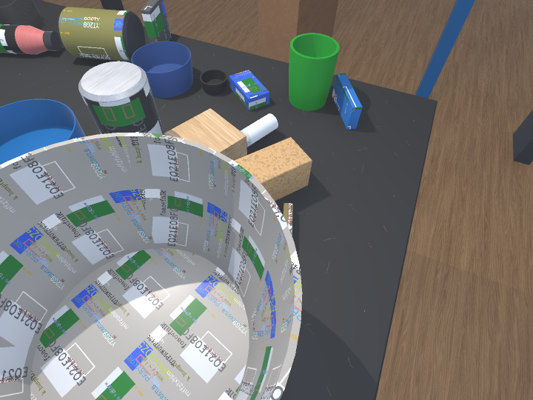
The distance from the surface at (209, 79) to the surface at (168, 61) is 0.081 m.
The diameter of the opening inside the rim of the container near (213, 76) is 0.038 m.
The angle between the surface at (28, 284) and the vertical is 16°.
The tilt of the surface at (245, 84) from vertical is 90°.
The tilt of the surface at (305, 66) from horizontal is 89°.
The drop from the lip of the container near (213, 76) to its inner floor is 0.016 m.
